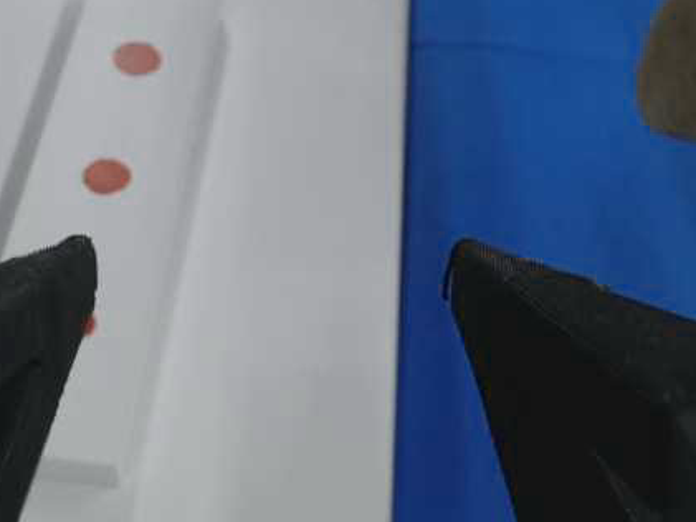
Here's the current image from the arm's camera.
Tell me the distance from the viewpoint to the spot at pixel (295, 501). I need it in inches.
It's 13.1 inches away.
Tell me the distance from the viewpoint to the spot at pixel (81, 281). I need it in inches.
It's 6.2 inches away.
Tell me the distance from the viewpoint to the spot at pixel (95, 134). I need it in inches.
It's 15.2 inches away.
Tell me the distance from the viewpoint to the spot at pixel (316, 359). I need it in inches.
It's 14.3 inches away.
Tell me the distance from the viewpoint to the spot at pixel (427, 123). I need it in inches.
It's 17.2 inches away.
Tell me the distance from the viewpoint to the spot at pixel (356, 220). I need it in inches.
It's 15.7 inches away.
